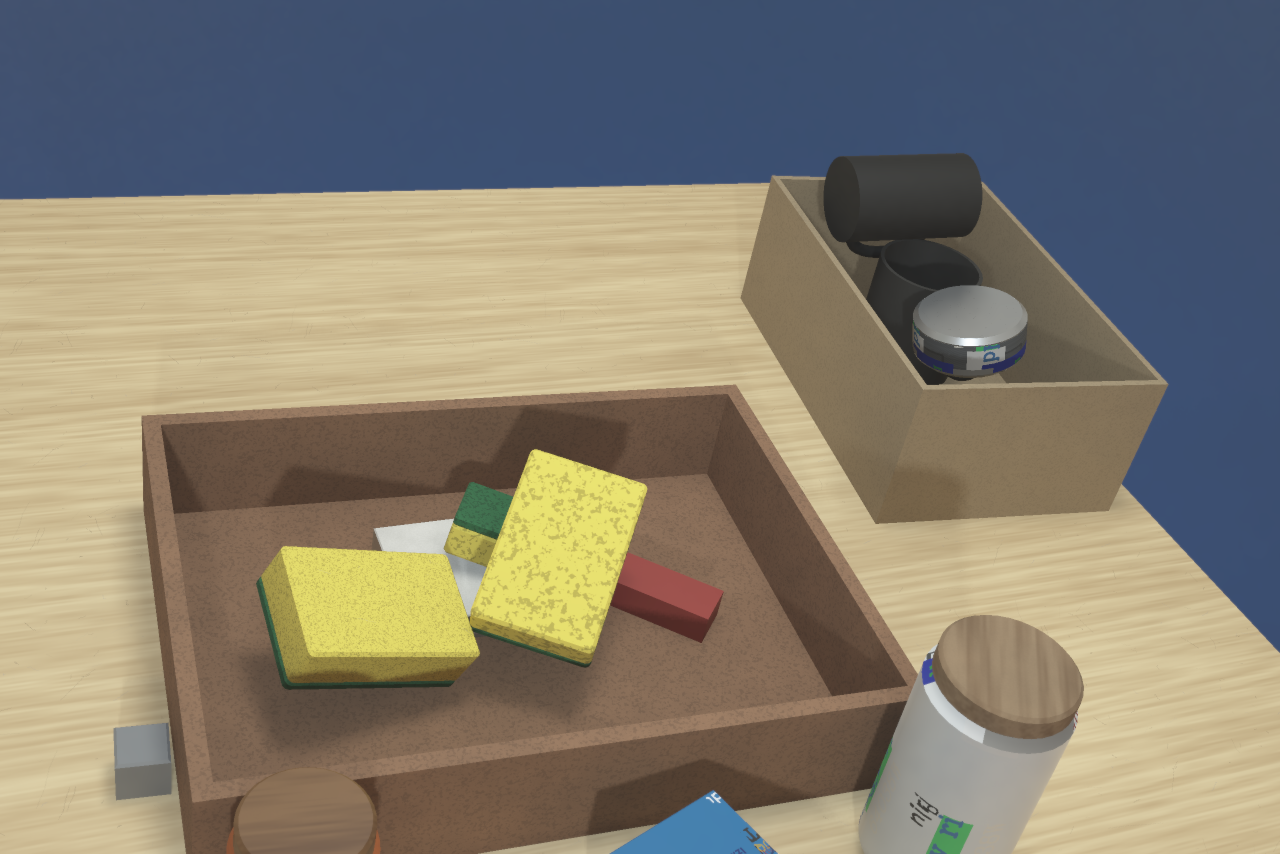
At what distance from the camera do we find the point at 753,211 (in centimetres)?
144.4

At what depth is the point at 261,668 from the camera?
2.841 ft

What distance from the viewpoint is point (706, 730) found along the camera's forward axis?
0.793 m

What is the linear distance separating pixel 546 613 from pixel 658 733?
109 millimetres

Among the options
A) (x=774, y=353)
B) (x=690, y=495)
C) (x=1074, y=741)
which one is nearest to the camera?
(x=1074, y=741)

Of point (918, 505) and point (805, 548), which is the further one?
point (918, 505)

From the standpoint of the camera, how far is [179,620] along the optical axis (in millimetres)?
787

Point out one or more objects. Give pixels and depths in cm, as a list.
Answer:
- block (666, 598): 94.5 cm
- can (969, 331): 111.1 cm

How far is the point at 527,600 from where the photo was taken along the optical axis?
2.811ft

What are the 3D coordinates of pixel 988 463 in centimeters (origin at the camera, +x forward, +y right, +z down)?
(107.8, 25.1, 2.6)

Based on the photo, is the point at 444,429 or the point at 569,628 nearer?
the point at 569,628

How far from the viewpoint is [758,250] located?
126.8 centimetres

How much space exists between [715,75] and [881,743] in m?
3.459

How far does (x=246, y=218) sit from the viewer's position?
1.267 meters

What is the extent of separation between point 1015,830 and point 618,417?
389 mm

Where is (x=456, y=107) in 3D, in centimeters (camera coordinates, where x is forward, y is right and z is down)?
(366.7, -44.9, -78.1)

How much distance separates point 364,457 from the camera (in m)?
0.979

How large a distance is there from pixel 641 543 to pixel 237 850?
0.414 metres
